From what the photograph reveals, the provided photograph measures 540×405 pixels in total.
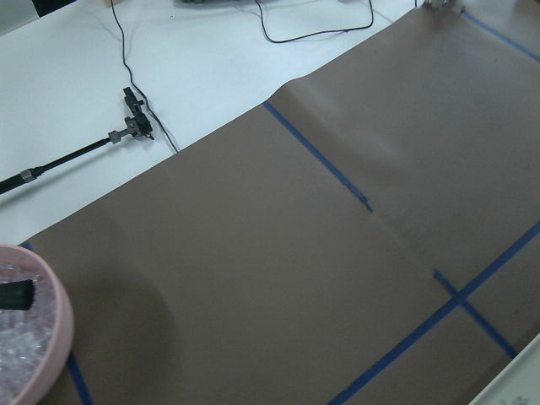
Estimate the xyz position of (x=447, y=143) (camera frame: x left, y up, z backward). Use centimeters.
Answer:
(-25.6, 8.8, -56.8)

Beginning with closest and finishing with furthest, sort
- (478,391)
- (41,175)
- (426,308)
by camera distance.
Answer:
(478,391), (426,308), (41,175)

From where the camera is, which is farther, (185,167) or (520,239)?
(185,167)

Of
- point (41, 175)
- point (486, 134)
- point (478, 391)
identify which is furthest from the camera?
point (41, 175)

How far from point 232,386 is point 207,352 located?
4.7cm

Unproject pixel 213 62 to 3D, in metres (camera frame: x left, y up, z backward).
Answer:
(0.107, 0.266, -0.730)

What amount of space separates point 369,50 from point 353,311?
0.452 m

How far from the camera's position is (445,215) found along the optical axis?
0.511m

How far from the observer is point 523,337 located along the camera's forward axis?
0.431 m

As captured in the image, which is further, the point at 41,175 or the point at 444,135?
the point at 41,175

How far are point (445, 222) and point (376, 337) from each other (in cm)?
17.8

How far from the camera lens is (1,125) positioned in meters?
0.682

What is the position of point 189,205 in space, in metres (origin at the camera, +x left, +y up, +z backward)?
(0.112, -0.001, -0.544)

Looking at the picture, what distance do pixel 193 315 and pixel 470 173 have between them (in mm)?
413

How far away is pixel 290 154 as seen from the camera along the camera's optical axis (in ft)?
1.891

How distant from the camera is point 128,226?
534 mm

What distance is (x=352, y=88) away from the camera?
0.633 m

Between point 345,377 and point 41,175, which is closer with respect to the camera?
point 345,377

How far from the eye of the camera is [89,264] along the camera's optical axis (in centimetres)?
51.0

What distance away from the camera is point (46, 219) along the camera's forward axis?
575mm

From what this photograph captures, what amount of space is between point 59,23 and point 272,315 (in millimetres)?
769

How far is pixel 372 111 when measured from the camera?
606 mm

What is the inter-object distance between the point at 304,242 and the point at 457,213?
8.05 inches
